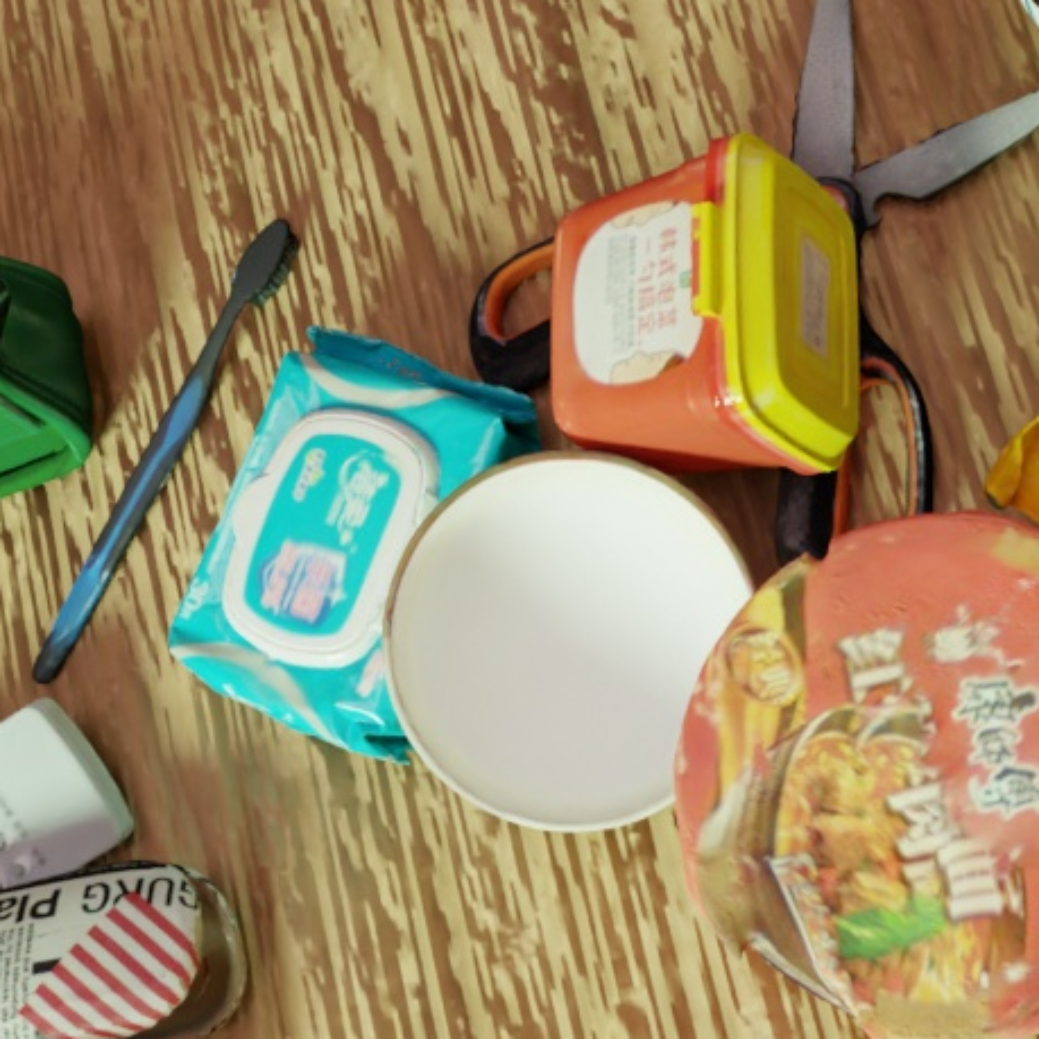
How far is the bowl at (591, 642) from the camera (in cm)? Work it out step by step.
Edges: (569, 452), (569, 832)
Actual size ~ 11.7 cm
Apparent size = 832 - 452 = 380 px
Focal length ~ 2080 px
Depth = focal length * actual size / apparent size = 2080 * 11.7 / 380 = 64.0 cm
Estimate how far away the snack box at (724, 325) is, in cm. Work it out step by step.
Edges: (733, 135), (733, 468)
Actual size ~ 10.1 cm
Apparent size = 468 - 135 = 333 px
Depth = focal length * actual size / apparent size = 2080 * 10.1 / 333 = 63.1 cm
